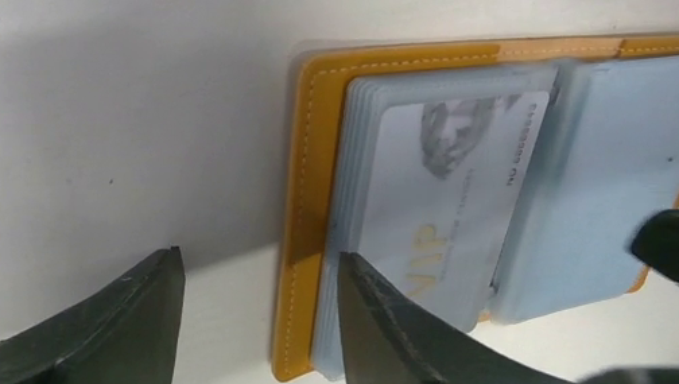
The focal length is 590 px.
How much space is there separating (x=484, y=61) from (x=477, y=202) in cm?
4.0

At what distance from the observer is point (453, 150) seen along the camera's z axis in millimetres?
155

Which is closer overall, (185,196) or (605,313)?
(185,196)

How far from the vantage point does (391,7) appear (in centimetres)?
14.0

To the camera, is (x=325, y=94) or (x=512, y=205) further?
(x=512, y=205)

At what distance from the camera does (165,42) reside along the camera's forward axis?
120mm

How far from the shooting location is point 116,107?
0.122 meters

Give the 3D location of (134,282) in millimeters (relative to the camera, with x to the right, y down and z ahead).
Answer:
(-41, 18, 111)

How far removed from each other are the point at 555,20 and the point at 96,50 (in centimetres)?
12.1

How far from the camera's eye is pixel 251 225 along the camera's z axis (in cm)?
15.4

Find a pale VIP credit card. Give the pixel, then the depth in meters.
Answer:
(446, 204), 0.165 meters

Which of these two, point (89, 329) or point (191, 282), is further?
point (191, 282)

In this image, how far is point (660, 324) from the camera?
29.4 cm

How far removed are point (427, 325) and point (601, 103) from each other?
0.109m

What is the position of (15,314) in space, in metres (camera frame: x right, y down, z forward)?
(-0.080, 0.030, 0.135)

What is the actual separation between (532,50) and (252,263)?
0.095 m

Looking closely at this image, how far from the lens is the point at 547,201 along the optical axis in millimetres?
185

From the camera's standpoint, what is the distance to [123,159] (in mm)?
128
